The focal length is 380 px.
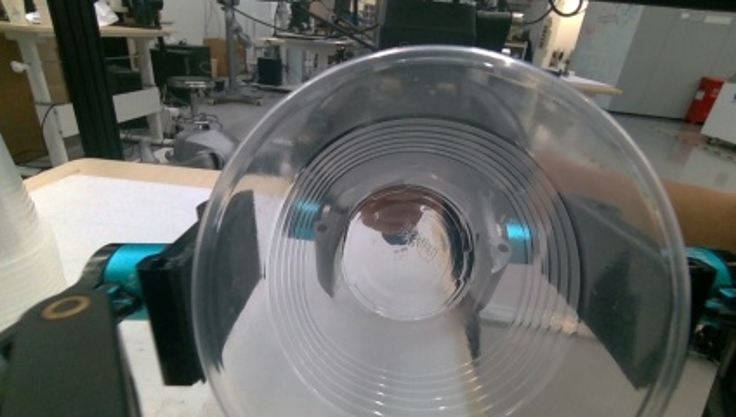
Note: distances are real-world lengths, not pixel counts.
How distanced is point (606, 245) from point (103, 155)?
1.46 metres

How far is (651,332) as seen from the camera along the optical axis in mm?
81

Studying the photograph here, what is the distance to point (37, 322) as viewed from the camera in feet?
0.20

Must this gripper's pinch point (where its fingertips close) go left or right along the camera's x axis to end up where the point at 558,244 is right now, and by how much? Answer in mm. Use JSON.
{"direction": "right", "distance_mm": 38}

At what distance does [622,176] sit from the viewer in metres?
0.08

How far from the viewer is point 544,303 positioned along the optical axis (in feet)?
0.32

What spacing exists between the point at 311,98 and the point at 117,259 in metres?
0.06

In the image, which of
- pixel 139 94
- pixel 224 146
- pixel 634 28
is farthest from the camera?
pixel 634 28

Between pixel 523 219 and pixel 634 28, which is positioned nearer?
pixel 523 219

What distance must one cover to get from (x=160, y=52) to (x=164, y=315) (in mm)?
4026

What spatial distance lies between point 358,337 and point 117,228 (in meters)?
0.41

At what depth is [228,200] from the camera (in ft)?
0.28

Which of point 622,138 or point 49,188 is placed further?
point 49,188

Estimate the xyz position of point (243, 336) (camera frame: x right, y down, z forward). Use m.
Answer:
(-0.030, 0.031, 0.091)

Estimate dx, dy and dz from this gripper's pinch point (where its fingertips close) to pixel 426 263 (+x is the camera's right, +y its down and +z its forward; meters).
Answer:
(0.008, 0.010, 0.004)

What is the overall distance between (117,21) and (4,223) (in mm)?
2903

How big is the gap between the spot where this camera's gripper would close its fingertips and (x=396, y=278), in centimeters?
1.5

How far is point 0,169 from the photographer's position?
20.1cm

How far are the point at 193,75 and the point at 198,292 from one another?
4.04 metres

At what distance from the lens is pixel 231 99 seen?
407.8 centimetres

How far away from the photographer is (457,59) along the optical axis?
8.2cm

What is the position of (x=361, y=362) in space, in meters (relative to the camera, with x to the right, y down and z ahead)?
(-0.002, 0.043, 0.104)

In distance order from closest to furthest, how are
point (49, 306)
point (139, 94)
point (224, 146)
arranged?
1. point (49, 306)
2. point (224, 146)
3. point (139, 94)

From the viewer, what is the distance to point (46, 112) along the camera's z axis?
1.79 metres

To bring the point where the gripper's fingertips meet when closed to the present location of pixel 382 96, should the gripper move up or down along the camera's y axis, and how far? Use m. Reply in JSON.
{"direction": "up", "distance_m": 0.034}

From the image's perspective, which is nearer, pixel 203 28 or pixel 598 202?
pixel 598 202

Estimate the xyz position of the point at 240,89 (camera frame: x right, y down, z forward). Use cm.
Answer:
(-154.5, -143.9, 453.9)
